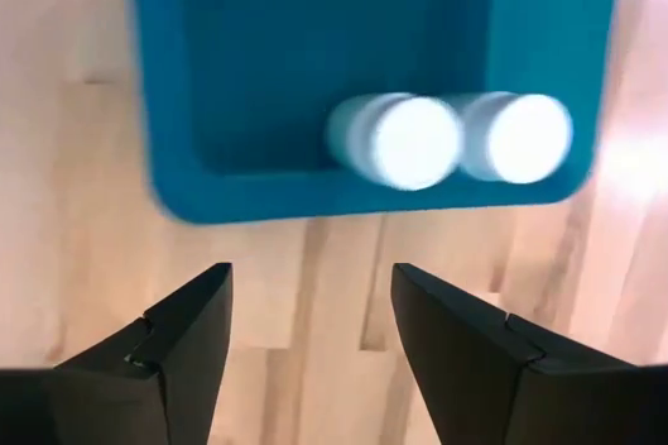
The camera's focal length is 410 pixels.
Give the two-axis move, ignoring depth, that centers the gripper on the white bottle located at [517, 124]. No need to be exact.
That's 80 millimeters right and 33 millimeters up.
